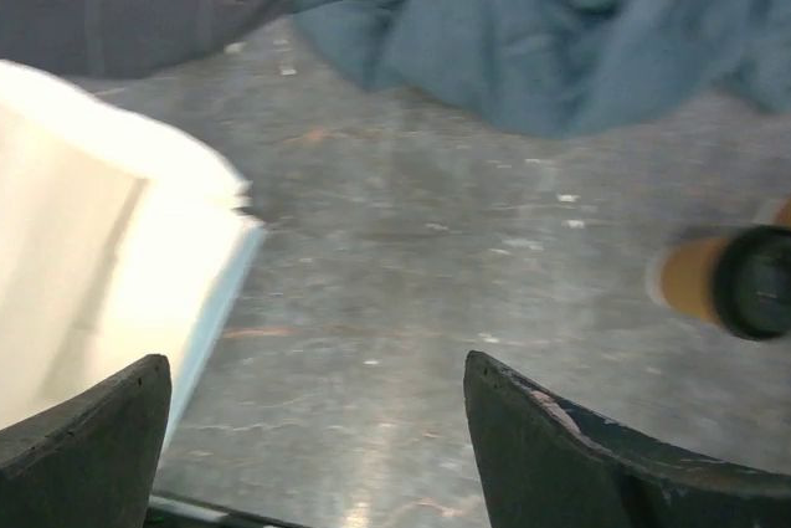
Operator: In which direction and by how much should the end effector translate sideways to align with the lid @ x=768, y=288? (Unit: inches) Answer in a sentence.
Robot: That's 13 inches to the right.
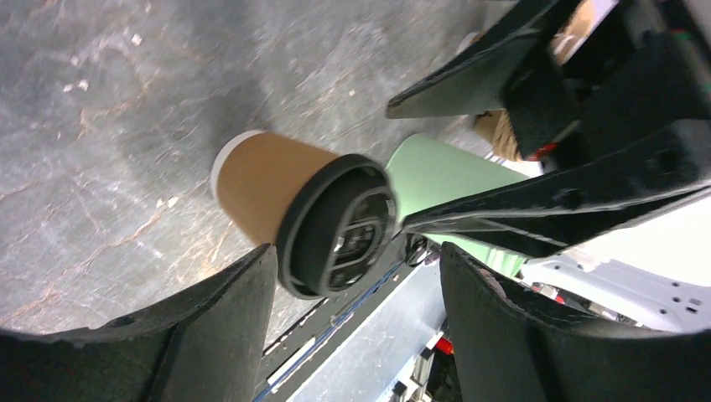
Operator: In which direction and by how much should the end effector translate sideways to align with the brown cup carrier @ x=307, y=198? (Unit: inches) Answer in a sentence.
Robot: That's 1 inch to the left.
